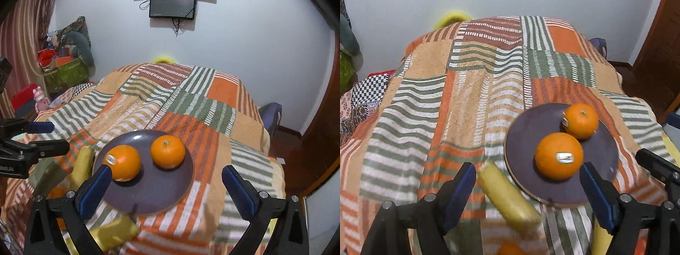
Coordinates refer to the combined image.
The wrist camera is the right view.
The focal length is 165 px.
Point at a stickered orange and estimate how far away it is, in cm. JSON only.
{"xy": [559, 156], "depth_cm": 20.9}
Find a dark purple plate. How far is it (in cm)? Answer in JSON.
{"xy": [528, 135], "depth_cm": 27.1}
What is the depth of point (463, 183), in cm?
8.5
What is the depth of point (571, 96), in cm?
37.5
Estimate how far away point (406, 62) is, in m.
0.324
